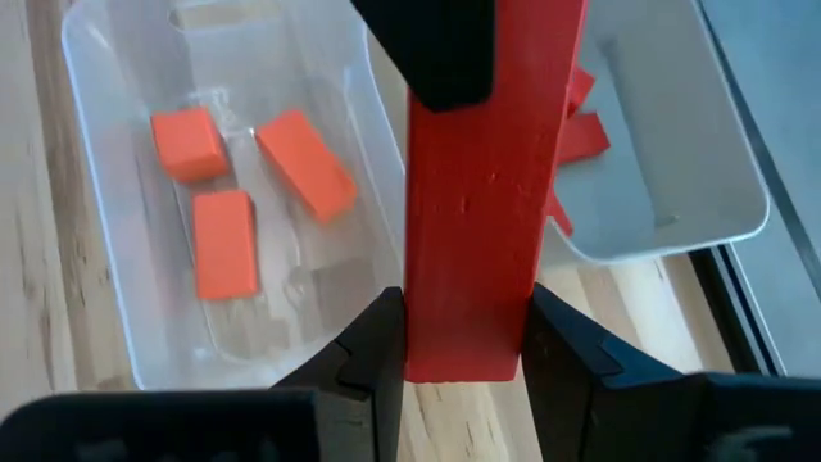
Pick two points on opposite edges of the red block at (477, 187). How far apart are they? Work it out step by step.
True size: about 2.7 cm
Endpoints: (408, 176), (545, 199)
Apparent size = sqrt((545 - 408)^2 + (199 - 176)^2) = 139 px
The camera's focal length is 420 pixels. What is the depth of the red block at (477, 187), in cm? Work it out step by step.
Depth = focal length * true size / apparent size = 420 * 2.7 / 139 = 8.2 cm
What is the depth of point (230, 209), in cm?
24.0
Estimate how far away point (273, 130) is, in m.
0.242
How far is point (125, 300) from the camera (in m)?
0.237
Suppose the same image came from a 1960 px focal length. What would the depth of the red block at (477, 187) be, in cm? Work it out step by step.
Depth = focal length * true size / apparent size = 1960 * 2.7 / 139 = 38.1 cm
